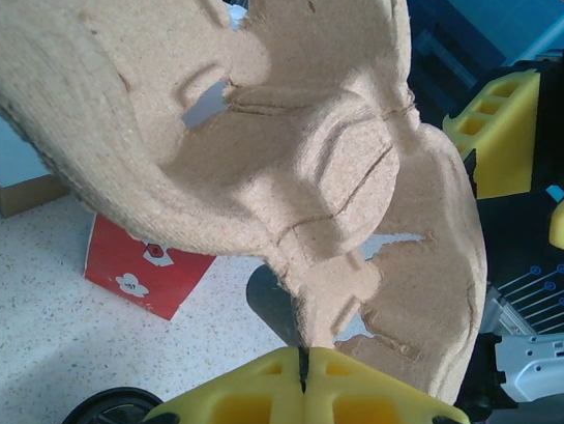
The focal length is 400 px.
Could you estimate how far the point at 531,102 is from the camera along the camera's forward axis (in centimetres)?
16.7

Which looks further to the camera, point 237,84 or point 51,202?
point 51,202

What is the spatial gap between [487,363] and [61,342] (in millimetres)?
464

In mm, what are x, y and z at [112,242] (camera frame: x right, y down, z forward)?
(-157, 28, 379)

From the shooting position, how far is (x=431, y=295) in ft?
0.512

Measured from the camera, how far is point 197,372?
0.452m

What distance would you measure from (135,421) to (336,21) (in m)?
0.307

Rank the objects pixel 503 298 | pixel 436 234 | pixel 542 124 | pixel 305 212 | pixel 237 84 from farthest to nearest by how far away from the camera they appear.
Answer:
pixel 503 298 > pixel 542 124 > pixel 436 234 > pixel 237 84 > pixel 305 212

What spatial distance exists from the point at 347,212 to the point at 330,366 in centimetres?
3.5

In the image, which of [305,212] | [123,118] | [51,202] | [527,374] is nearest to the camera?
[123,118]

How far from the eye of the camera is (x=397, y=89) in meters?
0.112

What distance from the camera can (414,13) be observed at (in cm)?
67.4

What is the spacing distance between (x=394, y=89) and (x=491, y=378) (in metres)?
0.440

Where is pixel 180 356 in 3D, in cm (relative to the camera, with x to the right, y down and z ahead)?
(-11.4, 16.3, 45.5)

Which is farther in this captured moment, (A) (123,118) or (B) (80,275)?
(B) (80,275)

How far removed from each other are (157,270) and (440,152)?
31.8cm

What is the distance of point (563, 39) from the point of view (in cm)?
55.2

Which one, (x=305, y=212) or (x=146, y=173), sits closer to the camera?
(x=146, y=173)

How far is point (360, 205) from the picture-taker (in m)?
0.098

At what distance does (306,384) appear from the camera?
7.1 centimetres

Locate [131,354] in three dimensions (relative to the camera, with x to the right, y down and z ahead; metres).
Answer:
(-0.162, 0.153, 0.435)

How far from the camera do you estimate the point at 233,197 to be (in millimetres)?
83

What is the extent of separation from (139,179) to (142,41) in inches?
2.07
